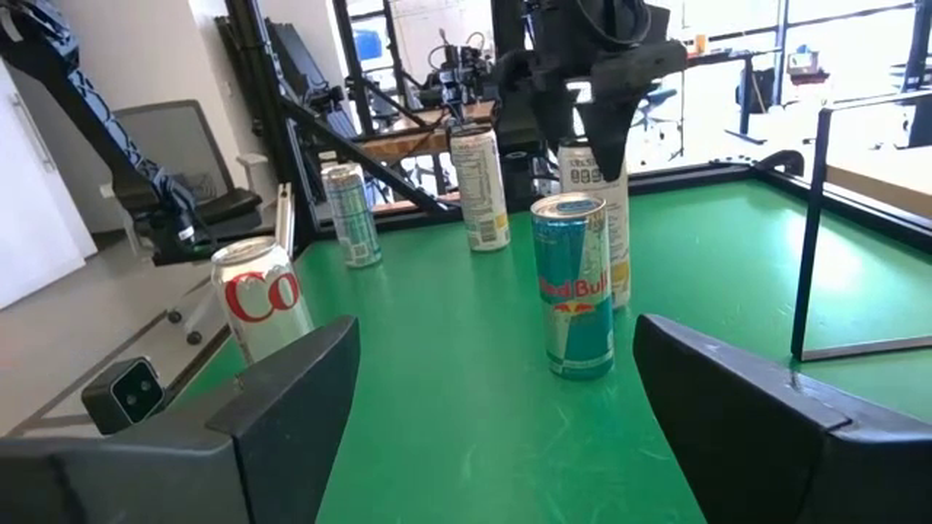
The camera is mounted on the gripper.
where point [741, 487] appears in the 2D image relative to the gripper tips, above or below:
below
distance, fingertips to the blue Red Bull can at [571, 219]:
9 inches
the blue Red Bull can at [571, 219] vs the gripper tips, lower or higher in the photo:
higher
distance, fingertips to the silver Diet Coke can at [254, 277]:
13 inches
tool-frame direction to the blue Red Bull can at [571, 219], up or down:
down
